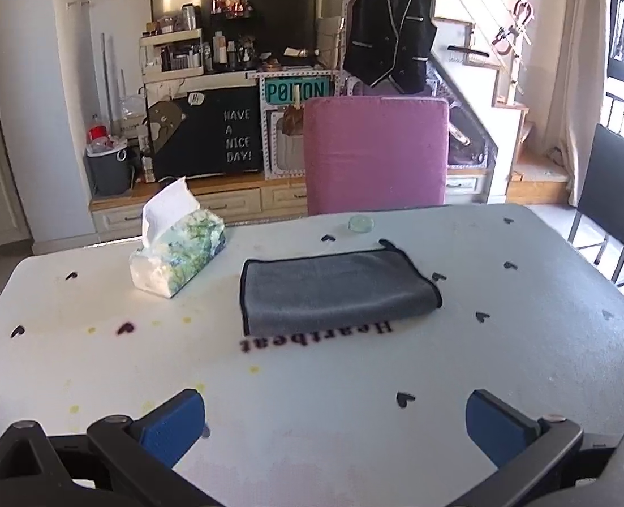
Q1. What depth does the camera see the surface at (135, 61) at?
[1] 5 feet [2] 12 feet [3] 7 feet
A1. 3

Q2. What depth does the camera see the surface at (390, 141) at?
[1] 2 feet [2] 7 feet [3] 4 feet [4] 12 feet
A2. 2

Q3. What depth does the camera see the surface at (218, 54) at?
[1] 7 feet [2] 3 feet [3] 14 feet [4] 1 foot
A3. 1

